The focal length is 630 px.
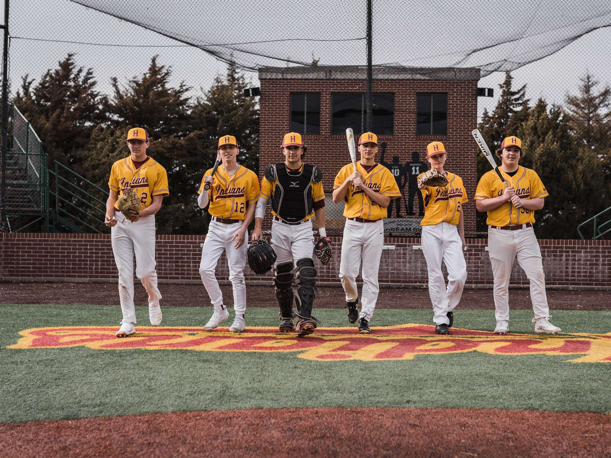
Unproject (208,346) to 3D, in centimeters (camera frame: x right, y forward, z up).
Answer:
(-85, 562, -104)

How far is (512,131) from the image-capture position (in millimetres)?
33163

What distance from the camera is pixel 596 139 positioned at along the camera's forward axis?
3943cm

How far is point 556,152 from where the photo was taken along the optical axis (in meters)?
26.6

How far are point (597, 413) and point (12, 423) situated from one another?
318cm

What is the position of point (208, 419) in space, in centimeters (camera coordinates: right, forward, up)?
(-52, 343, -103)

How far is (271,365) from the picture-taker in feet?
15.6

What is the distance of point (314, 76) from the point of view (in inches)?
805

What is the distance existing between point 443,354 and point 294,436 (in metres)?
2.37

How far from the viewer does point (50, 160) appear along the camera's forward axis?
90.8 feet

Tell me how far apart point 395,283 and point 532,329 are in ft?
19.5

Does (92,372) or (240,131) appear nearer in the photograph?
(92,372)

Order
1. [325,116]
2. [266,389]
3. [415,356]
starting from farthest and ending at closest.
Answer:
[325,116] → [415,356] → [266,389]

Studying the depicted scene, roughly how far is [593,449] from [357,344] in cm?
294

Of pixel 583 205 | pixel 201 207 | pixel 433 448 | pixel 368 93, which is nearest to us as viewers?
pixel 433 448

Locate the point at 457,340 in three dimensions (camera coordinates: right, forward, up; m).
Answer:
(1.44, 5.98, -1.06)

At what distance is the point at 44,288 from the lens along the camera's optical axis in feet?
37.9

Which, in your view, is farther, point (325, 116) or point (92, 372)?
point (325, 116)

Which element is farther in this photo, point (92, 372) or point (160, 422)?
point (92, 372)

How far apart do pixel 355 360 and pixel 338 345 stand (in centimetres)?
78

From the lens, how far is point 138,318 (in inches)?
308

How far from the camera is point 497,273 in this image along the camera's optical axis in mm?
6618

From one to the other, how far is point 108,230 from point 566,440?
15282 mm
